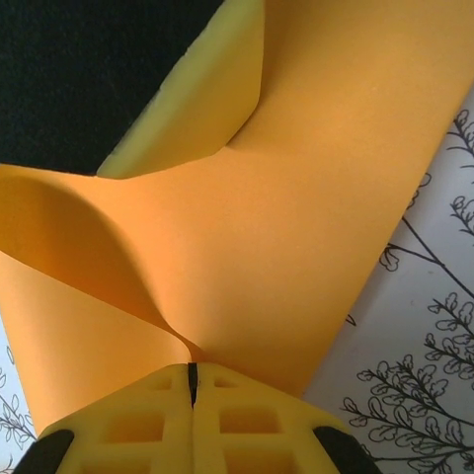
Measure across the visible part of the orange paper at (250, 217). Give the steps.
Actual span: about 12.3 cm
Edge pixels: (15, 362), (472, 81)
Span in the image = sqrt((472 - 15)^2 + (362 - 81)^2) = 536 px
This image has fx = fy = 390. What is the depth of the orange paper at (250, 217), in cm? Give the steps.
Depth = focal length * actual span / span in the image = 390 * 12.3 / 536 = 8.9 cm
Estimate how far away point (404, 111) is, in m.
0.08
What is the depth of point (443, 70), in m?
0.07
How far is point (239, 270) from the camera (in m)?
0.09
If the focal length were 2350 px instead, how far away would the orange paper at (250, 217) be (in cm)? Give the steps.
Depth = focal length * actual span / span in the image = 2350 * 12.3 / 536 = 53.9 cm
